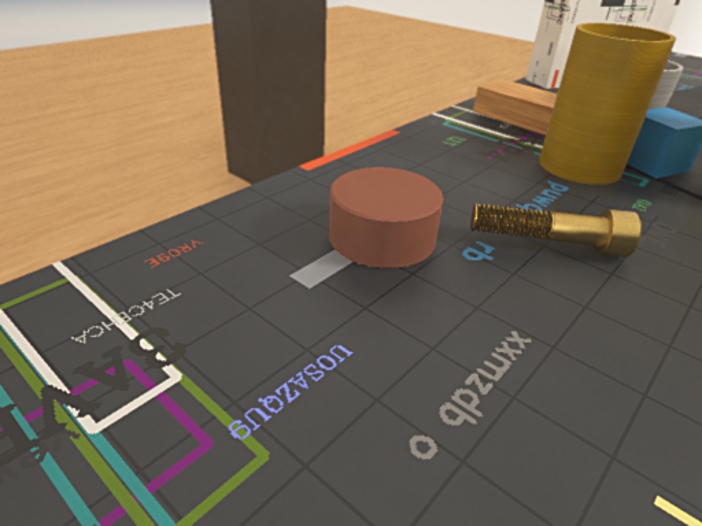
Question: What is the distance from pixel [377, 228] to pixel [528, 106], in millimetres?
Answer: About 248 mm

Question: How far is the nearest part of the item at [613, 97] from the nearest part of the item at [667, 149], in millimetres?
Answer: About 5 mm

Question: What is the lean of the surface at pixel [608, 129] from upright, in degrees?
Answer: About 1 degree

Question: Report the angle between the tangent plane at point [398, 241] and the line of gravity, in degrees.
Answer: About 0 degrees

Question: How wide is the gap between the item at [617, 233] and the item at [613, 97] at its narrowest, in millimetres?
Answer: About 76 mm

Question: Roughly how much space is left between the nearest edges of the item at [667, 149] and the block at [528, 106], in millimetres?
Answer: About 54 mm

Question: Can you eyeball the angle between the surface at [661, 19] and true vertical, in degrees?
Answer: About 0 degrees

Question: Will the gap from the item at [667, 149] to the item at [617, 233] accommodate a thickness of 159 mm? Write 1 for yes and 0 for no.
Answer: 0

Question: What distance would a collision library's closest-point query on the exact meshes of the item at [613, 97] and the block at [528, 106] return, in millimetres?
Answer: About 23 mm

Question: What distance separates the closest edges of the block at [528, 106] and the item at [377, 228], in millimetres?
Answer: About 189 mm

